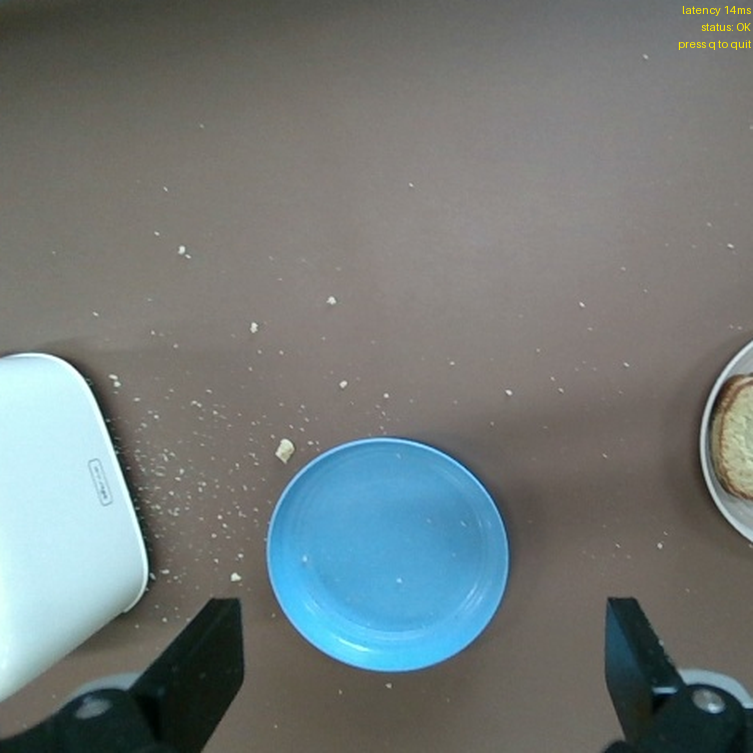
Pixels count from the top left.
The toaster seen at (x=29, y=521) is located 37.0cm from the end effector's fingertips.
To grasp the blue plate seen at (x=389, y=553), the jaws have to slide left.
